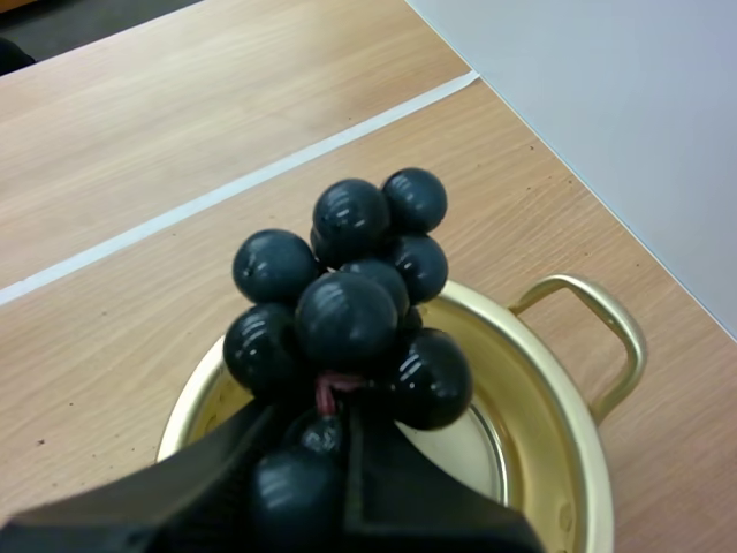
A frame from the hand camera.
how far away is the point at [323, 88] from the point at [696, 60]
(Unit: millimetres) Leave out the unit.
245

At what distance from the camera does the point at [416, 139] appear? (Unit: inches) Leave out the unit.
12.6

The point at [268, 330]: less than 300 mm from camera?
Yep.

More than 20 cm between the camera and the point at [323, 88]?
Yep.

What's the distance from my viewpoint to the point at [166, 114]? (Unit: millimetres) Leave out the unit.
348

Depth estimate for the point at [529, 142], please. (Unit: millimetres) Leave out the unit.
312

